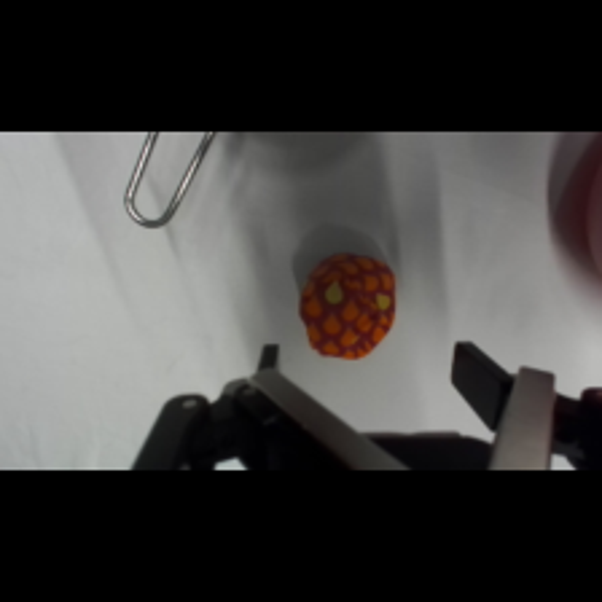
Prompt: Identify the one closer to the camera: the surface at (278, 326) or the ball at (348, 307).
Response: The ball at (348, 307).

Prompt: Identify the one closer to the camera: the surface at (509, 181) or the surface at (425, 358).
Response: The surface at (509, 181).

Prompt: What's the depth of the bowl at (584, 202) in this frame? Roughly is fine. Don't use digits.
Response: Twenty-two centimetres.

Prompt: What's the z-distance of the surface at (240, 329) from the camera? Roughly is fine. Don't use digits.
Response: Twenty-six centimetres.

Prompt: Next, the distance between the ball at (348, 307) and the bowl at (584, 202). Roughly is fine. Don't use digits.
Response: Eighteen centimetres.

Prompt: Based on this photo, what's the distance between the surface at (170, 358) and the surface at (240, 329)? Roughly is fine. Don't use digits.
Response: Six centimetres.

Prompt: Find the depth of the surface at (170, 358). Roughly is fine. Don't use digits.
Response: Twenty-seven centimetres.

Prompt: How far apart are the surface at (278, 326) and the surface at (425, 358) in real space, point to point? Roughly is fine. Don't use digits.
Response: Twelve centimetres.

